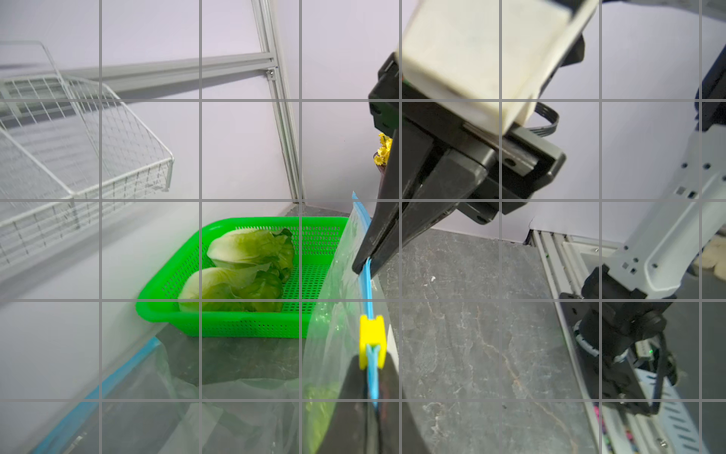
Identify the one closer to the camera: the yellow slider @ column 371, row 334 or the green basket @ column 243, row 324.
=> The yellow slider
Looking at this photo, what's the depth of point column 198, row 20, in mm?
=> 495 mm
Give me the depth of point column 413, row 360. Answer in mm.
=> 423 mm
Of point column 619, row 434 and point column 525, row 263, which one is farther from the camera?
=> Point column 525, row 263
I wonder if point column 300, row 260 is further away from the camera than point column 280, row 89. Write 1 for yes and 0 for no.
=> 0
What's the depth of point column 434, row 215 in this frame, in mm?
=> 116 mm
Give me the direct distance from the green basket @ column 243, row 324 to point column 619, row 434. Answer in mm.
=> 553 mm
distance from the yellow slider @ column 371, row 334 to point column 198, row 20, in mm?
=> 664 mm
